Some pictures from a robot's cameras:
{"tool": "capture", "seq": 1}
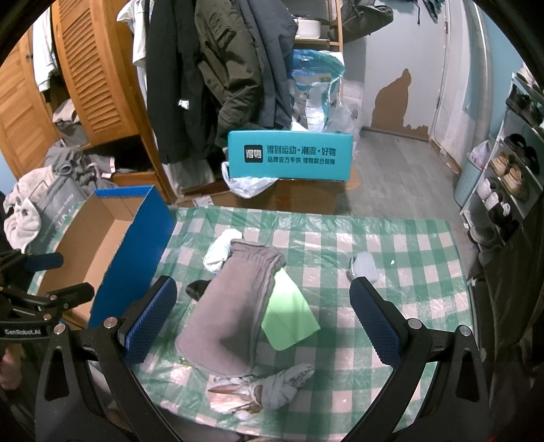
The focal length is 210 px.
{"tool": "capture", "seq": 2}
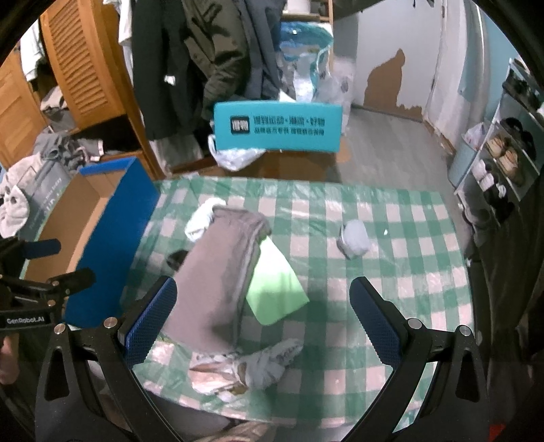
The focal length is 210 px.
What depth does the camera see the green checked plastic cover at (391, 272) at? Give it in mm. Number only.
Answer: 287
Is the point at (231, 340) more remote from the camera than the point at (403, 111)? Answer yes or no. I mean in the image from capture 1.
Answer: No.
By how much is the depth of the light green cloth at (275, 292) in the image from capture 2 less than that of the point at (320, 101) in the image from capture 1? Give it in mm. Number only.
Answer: 204
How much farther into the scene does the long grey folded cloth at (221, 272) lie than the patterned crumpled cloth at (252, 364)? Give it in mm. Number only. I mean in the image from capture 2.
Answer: 58
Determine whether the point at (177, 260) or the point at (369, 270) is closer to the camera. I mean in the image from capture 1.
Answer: point at (369, 270)
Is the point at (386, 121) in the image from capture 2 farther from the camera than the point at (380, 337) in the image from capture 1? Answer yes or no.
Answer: Yes.
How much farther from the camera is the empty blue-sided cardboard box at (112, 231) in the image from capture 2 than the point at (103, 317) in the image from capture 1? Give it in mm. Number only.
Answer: 58
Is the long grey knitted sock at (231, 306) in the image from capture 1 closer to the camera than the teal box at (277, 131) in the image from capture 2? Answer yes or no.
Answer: Yes.
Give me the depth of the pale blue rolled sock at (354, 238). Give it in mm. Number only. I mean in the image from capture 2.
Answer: 287
